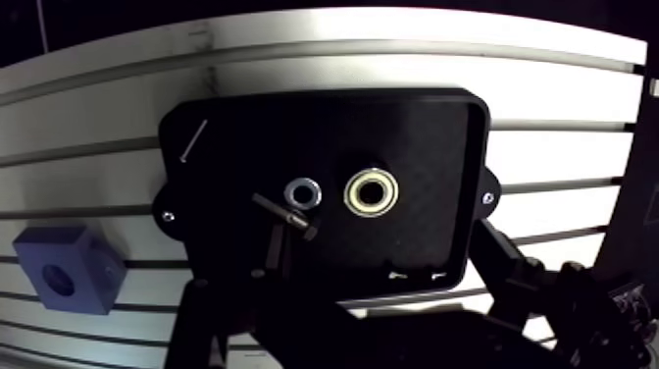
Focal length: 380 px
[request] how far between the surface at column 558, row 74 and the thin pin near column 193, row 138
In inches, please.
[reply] 9.8 inches.
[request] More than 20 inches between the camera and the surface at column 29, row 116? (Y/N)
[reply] N.
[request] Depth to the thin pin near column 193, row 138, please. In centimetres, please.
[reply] 22.1 centimetres.
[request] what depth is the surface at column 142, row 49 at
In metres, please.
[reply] 0.202 metres.
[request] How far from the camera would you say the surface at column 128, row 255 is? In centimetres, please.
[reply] 27.2 centimetres.
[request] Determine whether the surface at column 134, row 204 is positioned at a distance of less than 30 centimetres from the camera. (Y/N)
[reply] Y.
